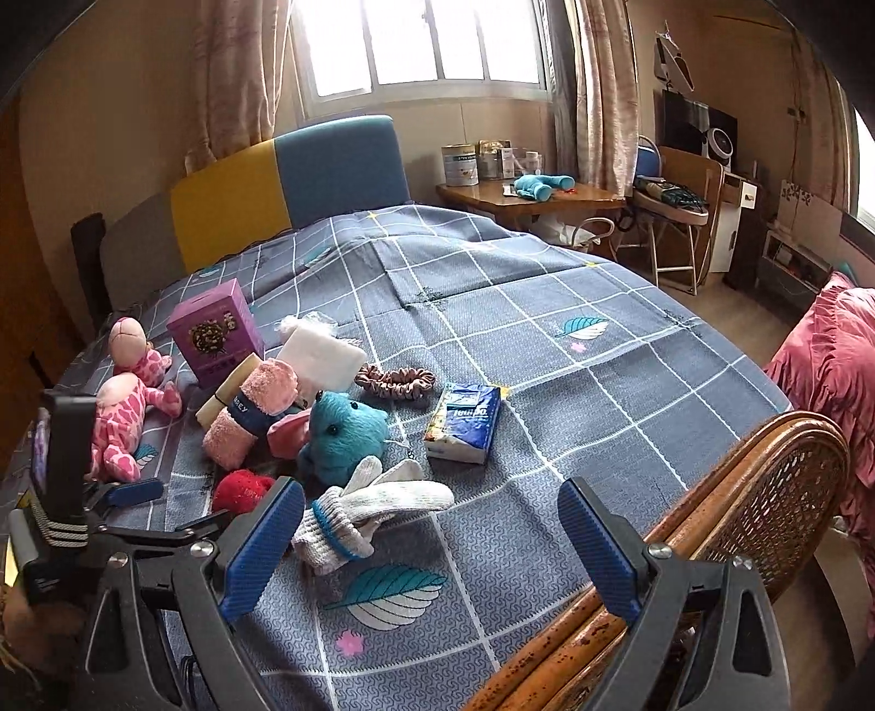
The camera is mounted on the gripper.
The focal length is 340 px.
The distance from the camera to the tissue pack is 278 millimetres.
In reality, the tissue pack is 54 millimetres wide.
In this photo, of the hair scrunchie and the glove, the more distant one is the hair scrunchie.
